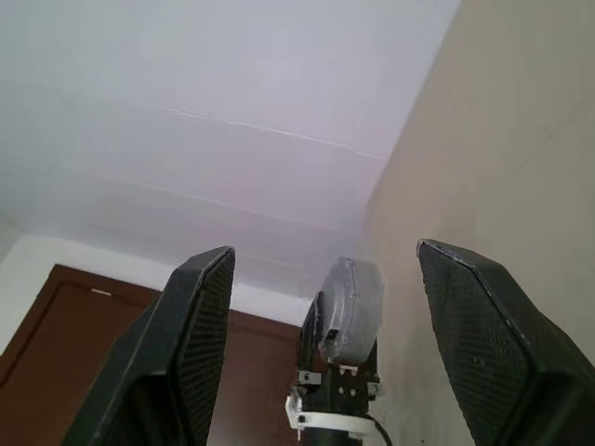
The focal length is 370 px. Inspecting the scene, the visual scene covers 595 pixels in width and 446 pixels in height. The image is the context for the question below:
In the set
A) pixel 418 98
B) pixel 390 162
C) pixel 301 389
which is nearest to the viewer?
pixel 301 389

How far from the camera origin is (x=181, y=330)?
0.206ft

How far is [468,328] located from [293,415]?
0.24 metres

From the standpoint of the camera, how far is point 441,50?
0.55m

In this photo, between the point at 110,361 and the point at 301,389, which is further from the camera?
the point at 301,389

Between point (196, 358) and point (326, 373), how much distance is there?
0.771 feet

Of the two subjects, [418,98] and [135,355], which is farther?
[418,98]

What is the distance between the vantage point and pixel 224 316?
8.8 centimetres

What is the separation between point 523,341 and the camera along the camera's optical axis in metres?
0.06

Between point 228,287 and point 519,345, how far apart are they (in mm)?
64

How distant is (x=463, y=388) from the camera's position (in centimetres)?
7.7

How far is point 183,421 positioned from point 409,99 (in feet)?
2.36

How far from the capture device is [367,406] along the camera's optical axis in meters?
0.28

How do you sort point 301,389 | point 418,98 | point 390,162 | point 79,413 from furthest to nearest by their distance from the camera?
point 390,162 > point 418,98 > point 301,389 > point 79,413

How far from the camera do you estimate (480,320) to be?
0.233 feet

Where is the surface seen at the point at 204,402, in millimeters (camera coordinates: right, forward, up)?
(-18, 71, -35)

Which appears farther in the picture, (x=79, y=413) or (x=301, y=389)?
(x=301, y=389)

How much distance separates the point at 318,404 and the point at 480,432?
222mm

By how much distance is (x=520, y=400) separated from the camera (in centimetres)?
6.0

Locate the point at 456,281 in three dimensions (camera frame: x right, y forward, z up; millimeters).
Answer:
(36, 81, -13)

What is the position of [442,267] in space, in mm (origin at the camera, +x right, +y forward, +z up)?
(36, 90, -11)

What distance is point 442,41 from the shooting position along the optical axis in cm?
56.4

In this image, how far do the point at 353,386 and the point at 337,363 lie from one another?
22 millimetres
